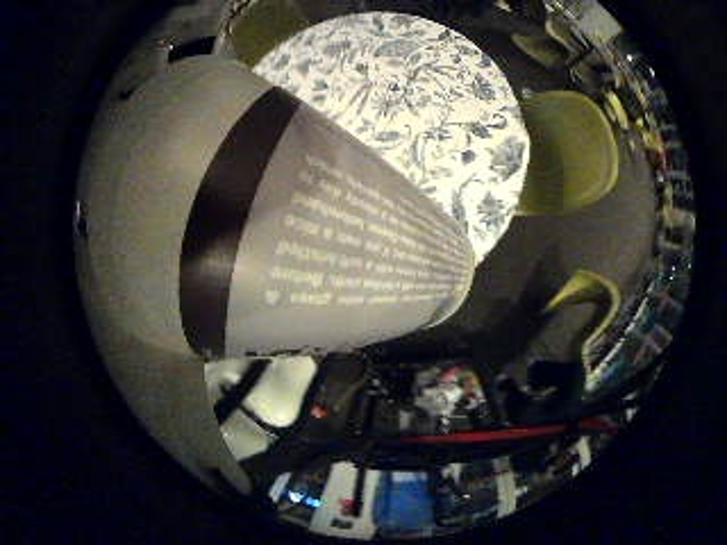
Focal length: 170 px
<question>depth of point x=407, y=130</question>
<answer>335 millimeters</answer>
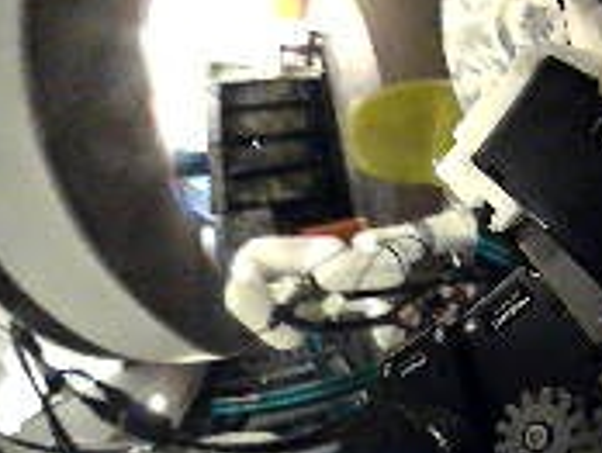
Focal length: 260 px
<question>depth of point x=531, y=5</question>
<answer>215 millimeters</answer>
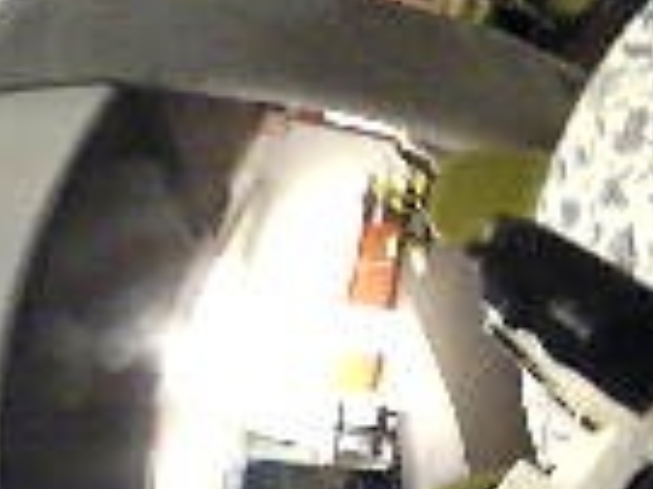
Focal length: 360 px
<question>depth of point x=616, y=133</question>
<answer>491 millimeters</answer>
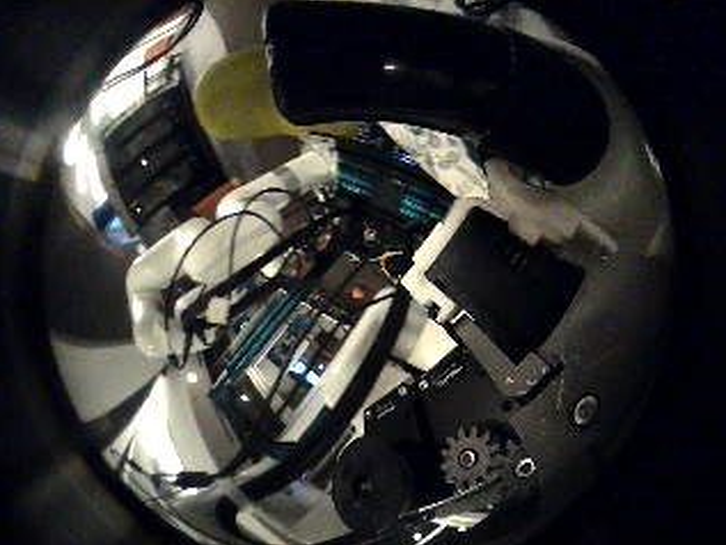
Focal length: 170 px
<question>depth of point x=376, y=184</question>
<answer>428 millimeters</answer>
